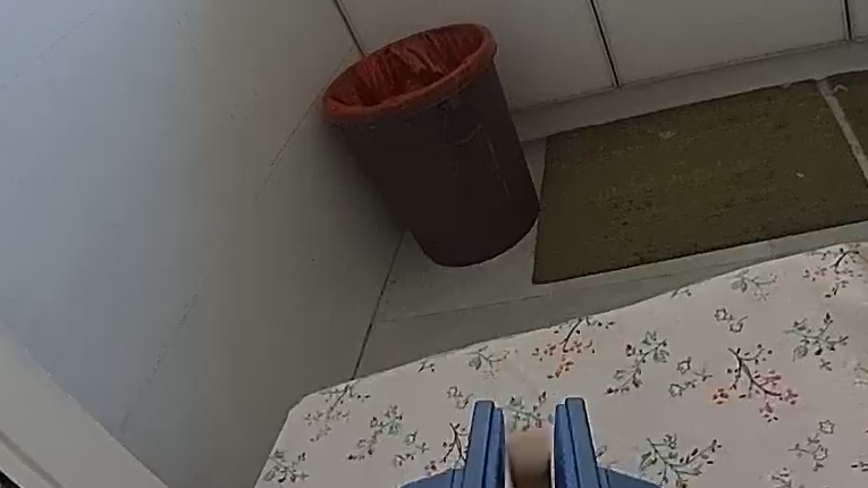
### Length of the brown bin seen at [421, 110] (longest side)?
36.3 centimetres

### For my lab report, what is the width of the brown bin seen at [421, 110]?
22.0 centimetres

